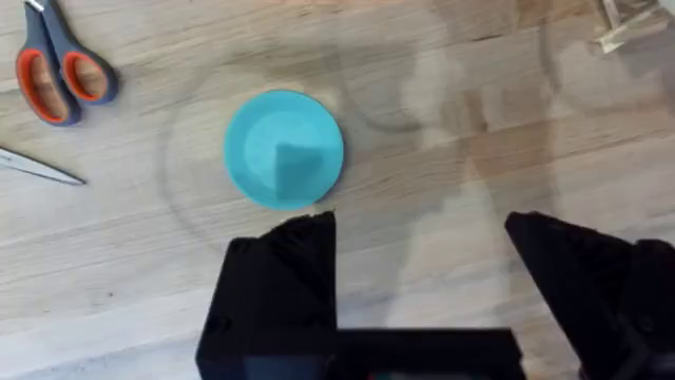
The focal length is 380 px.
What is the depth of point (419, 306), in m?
0.43
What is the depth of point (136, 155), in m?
0.37
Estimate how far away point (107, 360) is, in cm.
41.1
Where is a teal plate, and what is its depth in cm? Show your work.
Position in the image: (285, 147)
Opposite edges: (241, 107), (326, 193)
Apparent size = √((326 - 241)² + (193 - 107)²) = 121 px
True size ≈ 11.5 cm
Depth = focal length × true size / apparent size = 380 × 11.5 / 121 = 36.1 cm
